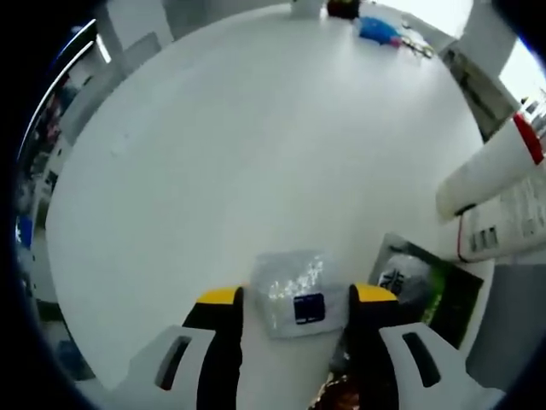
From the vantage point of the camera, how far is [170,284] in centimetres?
12.2

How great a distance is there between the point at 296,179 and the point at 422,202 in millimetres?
124

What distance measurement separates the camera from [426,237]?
130mm

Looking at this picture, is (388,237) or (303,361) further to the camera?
(388,237)

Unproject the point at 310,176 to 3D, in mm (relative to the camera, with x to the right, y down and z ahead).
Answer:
(17, -29, 151)

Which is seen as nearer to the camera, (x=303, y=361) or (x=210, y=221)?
(x=303, y=361)

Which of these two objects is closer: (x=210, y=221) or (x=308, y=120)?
(x=210, y=221)

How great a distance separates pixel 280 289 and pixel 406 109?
266 millimetres

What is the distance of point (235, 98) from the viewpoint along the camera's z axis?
0.626 ft

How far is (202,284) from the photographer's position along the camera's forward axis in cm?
12.3

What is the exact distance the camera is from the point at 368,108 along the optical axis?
18.2cm

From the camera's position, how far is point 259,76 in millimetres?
208

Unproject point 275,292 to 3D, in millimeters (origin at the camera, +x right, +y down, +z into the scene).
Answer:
(-11, 58, 119)

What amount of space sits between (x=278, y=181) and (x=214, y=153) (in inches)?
2.91

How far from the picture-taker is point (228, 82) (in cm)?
20.8

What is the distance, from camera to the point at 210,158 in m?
0.16

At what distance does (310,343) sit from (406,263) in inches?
3.87
